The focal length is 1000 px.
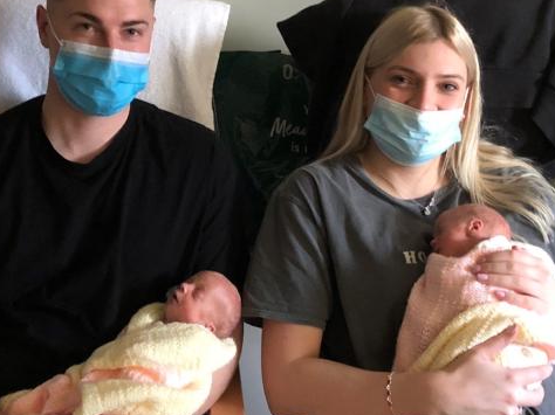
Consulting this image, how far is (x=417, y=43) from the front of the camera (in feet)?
5.24

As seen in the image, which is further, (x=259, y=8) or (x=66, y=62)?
(x=259, y=8)

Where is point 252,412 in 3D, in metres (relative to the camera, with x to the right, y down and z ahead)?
(-0.06, 0.50, 2.43)

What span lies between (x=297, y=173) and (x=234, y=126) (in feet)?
1.64

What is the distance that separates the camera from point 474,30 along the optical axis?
1821mm

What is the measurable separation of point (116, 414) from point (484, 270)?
58cm

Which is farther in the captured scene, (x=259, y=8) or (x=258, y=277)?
(x=259, y=8)

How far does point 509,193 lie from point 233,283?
0.48m

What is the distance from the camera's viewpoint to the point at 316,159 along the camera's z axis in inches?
70.0

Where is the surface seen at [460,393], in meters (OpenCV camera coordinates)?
(0.26, 0.26, 1.44)

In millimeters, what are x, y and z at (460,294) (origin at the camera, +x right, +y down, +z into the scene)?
(270, 128, 1489)

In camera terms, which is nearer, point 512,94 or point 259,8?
point 512,94

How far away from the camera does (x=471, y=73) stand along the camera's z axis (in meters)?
1.63

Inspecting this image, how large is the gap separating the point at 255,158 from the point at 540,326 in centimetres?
82

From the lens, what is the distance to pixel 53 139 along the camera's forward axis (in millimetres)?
1633

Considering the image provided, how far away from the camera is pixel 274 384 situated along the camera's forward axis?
61.8 inches

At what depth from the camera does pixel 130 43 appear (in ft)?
5.15

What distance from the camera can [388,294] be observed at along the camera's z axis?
1.60m

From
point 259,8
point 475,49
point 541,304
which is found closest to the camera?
point 541,304

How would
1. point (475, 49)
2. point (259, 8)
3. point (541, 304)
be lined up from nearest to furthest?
point (541, 304) < point (475, 49) < point (259, 8)

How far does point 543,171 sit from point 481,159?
17 centimetres

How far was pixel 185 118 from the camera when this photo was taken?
5.83ft

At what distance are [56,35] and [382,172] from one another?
58 cm
